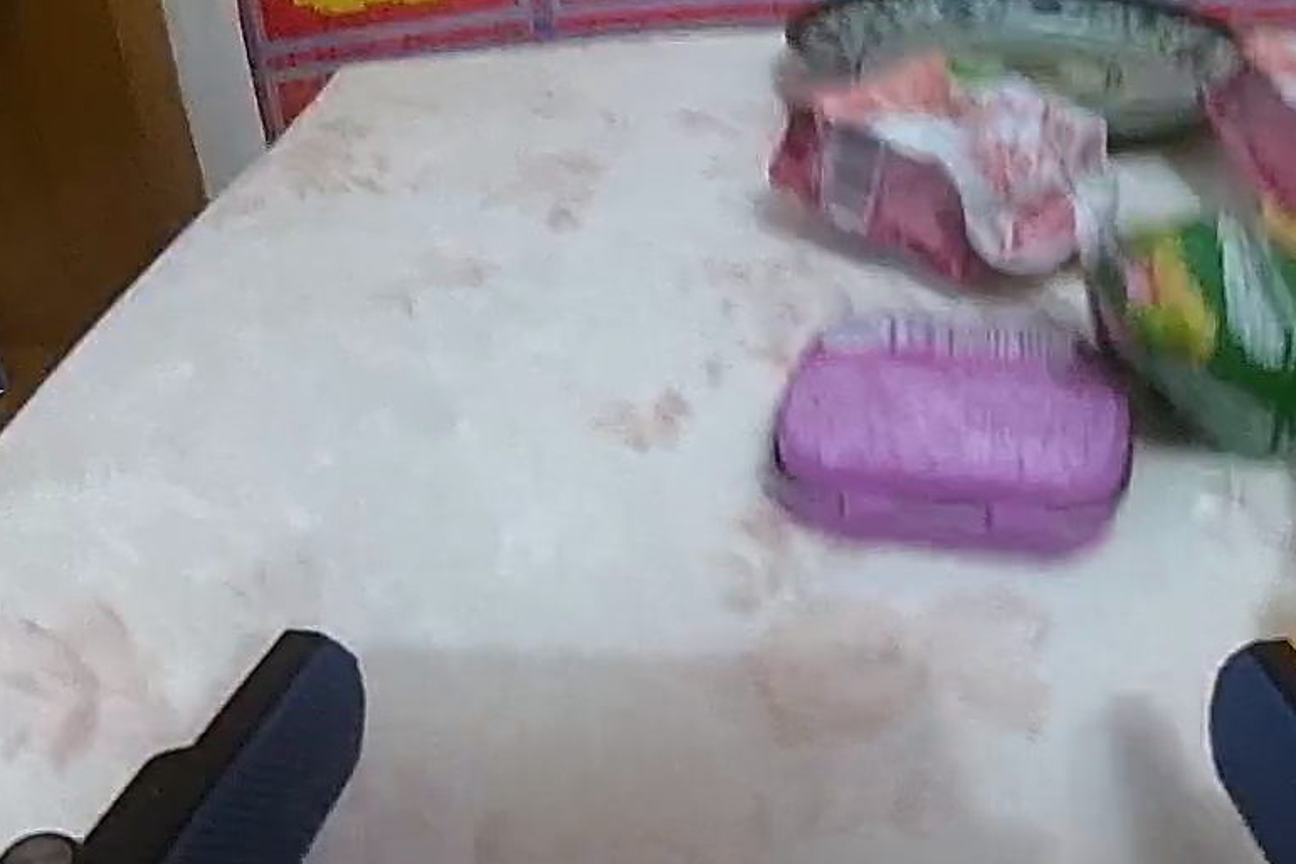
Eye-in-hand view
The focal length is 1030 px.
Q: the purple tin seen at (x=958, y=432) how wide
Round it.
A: Approx. 6 centimetres.
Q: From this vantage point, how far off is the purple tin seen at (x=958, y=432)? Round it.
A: Approx. 16 centimetres.
